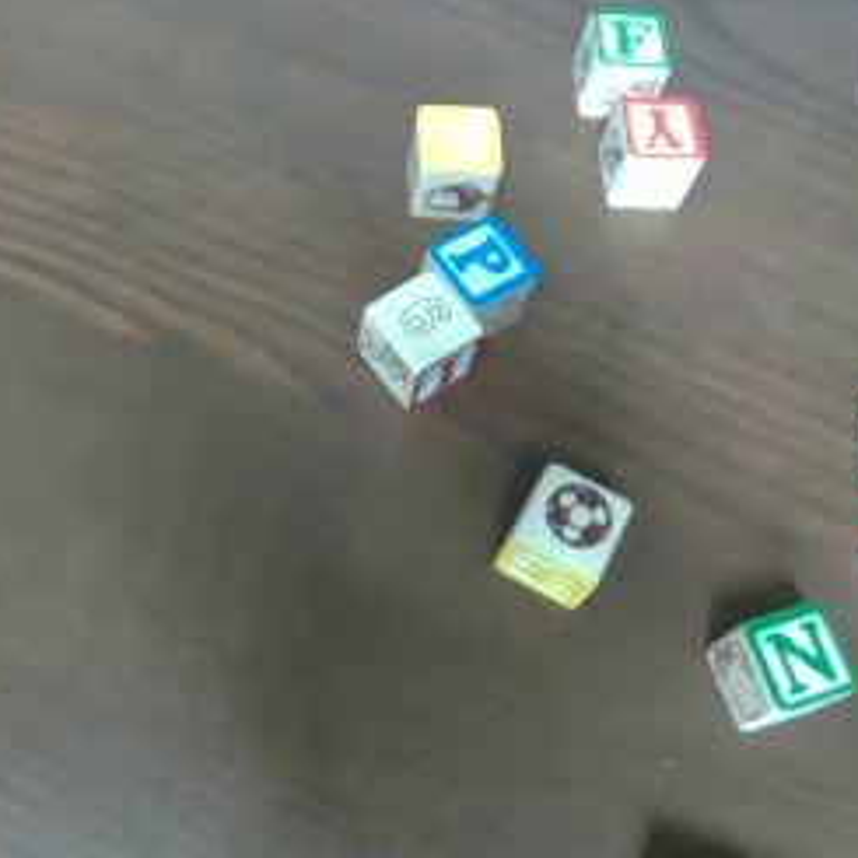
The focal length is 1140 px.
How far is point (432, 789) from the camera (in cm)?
34.6
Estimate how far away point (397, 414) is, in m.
0.40
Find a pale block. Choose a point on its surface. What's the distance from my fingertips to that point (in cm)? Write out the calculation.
Where the fingertips would meet: at (343, 831), depth ≈ 9.5 cm
Pale block: at (576, 516), depth ≈ 35.7 cm
Forward = object depth - fingertip depth = 35.7 - 9.5 = 26.2 cm
Right of the fingertips ≈ 7.0 cm
Down from the fingertips ≈ -0.6 cm
Distance = √(forward² + right² + down²) = √(26.2² + 7.0² + (-0.6)²) = 27.1 cm
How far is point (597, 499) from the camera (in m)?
0.36
